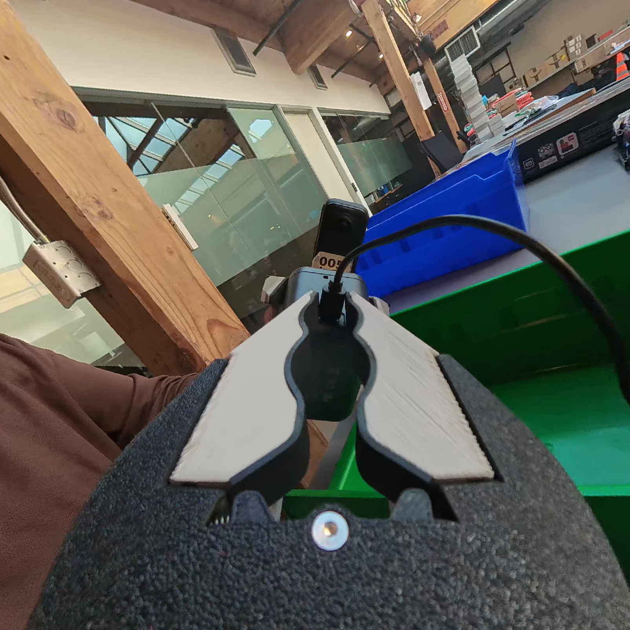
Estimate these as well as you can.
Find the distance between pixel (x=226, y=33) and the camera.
145.0 inches

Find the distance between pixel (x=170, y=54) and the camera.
115.8 inches

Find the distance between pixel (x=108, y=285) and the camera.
26.3 inches

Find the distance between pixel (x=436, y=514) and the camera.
2.3 inches

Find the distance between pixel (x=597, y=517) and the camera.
4.3 inches

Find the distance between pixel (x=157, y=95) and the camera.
106.4 inches

